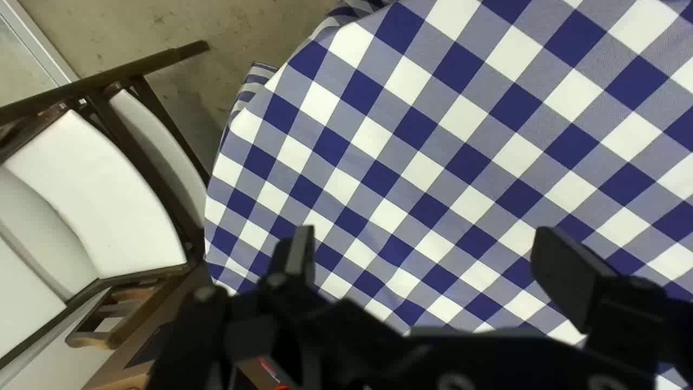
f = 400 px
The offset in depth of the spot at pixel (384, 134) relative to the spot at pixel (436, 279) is -94mm.
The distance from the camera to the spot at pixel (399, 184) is 547mm.
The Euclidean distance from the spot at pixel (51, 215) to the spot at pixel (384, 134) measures 1046mm.
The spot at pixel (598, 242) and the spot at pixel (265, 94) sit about 477mm from each other.
